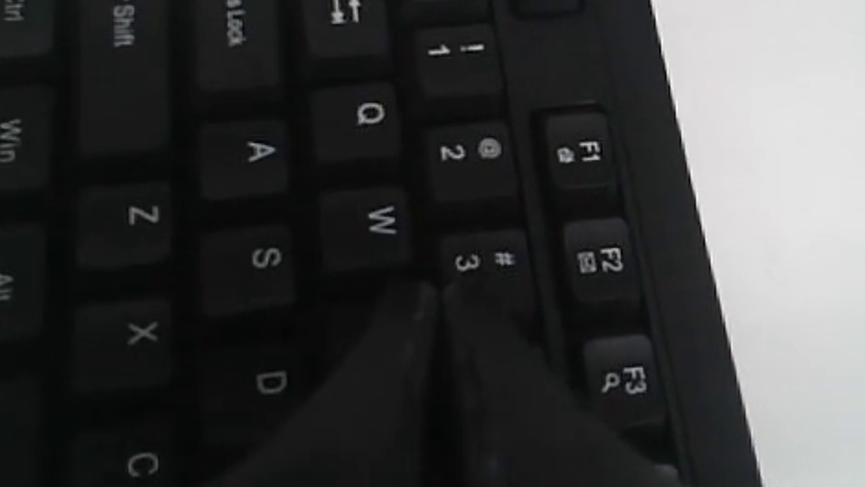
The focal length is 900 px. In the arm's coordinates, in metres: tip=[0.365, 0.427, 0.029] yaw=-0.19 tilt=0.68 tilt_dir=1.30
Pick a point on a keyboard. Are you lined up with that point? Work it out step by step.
Keyboard: at (153, 158)
Going straight down, the gripper lands at: (413, 406)
Offset right in the image ≈ -0.045 m
Offset up in the image ≈ 0.038 m
Image right, in the arm's axes = (cos(yaw), sin(yaw)) = (cos(-0.19), sin(-0.19)) = (0.982, -0.189)
Image up, in the arm's axes = (-sin(yaw), cos(yaw)) = (0.189, 0.982)
Move = offset right × image right + offset up × image up = -0.045 × (0.982, -0.189) + 0.038 × (0.189, 0.982) = (-0.037, 0.046) m
New position = tip + move = (0.365, 0.427) + (-0.037, 0.046) = (0.328, 0.473) m
Distance to move = √((-0.037)² + 0.046²) = 0.059 m
Lined up (within 0.02 m)? 0.059 ≥ 0.02, so no
